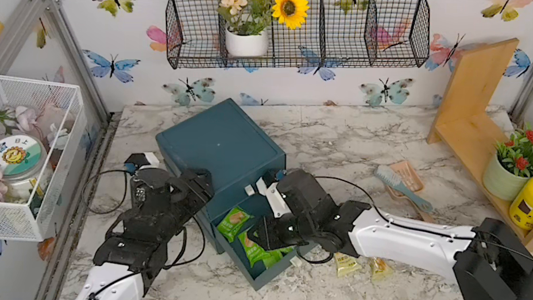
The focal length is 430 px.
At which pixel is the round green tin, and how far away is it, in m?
(16, 155), 0.667 m
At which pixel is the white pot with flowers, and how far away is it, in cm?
(254, 43), 94.2 cm
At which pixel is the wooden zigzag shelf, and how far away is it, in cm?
(462, 123), 110.2 cm
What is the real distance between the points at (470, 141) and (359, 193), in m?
0.304
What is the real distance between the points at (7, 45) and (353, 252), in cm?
72.9
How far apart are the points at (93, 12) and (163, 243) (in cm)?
67.1
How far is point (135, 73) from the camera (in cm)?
115.6
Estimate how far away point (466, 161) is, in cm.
103.4
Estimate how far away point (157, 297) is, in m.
0.901
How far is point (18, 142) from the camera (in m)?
0.680
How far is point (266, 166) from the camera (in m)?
0.833
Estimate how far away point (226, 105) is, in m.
0.934
